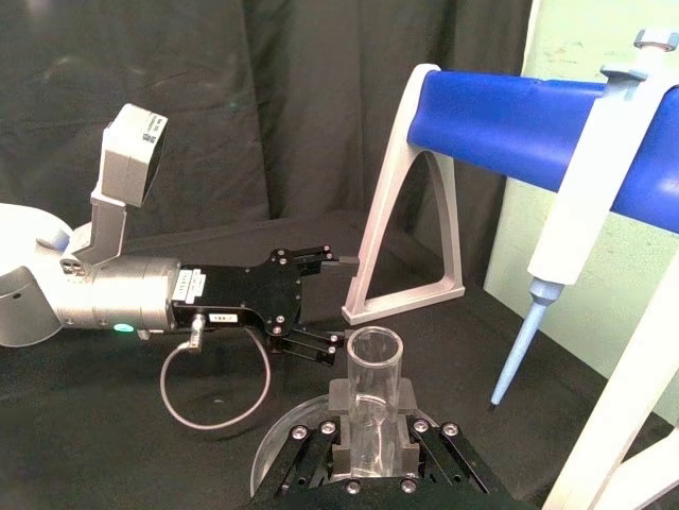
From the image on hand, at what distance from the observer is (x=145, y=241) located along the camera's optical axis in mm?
688

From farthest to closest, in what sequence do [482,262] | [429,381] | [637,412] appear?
[482,262]
[429,381]
[637,412]

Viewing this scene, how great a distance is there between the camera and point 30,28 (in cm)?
54.8

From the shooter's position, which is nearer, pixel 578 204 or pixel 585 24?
pixel 578 204

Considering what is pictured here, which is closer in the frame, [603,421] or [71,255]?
[603,421]

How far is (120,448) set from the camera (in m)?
0.334

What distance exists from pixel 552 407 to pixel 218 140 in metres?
0.596

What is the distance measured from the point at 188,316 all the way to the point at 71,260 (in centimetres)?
8.6

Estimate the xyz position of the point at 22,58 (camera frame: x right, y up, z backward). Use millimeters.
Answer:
(-425, 265, -558)

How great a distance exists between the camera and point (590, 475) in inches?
9.50

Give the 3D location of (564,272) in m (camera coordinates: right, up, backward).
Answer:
(0.131, -0.010, -0.240)

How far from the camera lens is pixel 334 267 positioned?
37.3 centimetres

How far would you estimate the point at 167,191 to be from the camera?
69.7 cm

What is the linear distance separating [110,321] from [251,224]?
0.455 m

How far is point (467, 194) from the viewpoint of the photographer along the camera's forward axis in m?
0.855

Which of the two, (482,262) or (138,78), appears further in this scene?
(482,262)

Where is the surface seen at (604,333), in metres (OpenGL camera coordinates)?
(0.464, -0.135, -0.723)

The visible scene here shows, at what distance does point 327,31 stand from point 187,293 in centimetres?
53.3

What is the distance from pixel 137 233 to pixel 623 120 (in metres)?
0.700

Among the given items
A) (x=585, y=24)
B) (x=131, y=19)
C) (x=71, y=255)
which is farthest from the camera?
(x=585, y=24)

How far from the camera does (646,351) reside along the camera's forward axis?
214 millimetres

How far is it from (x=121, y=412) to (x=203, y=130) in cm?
45.7

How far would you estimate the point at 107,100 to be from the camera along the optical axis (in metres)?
0.611
